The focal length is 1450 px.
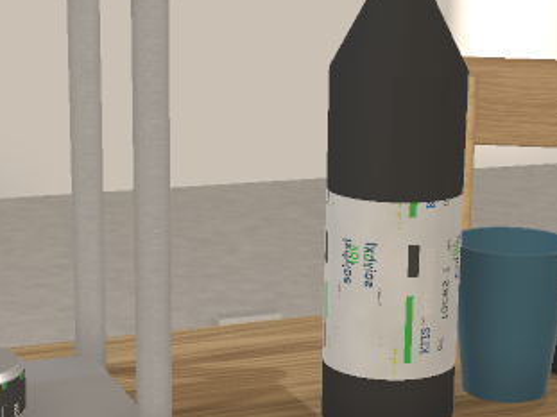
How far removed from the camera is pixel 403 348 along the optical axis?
2.981 feet

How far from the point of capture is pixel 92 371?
1006mm

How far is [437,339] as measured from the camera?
0.917 m

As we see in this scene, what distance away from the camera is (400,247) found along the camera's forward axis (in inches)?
35.19

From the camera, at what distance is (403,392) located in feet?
3.003
